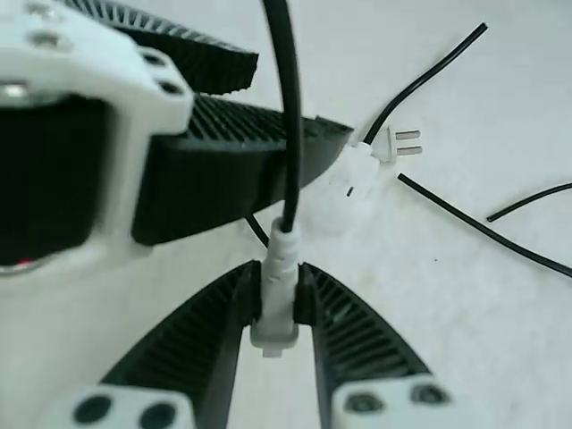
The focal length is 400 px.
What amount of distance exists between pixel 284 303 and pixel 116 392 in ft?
0.199

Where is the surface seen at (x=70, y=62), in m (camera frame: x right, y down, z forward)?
(-0.032, -0.022, 0.061)

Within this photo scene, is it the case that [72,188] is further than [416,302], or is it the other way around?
[416,302]

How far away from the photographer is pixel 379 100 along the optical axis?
28.1 cm

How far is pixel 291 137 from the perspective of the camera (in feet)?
0.310

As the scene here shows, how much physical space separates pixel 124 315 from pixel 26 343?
5.4 centimetres

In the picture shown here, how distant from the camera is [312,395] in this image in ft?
0.689

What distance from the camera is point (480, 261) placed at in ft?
0.768

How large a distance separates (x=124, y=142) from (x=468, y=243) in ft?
0.719

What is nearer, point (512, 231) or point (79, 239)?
point (79, 239)

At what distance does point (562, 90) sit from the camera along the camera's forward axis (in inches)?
11.05

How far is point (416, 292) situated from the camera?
0.748 ft

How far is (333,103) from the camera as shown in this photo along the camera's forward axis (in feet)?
0.923

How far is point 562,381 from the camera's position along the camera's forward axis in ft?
0.680

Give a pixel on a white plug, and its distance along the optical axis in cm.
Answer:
(273,323), 12.7 cm

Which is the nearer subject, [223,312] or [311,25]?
[223,312]

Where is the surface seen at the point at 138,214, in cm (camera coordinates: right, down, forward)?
(-2.7, 0.1, 7.8)

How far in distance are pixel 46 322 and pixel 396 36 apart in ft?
0.983
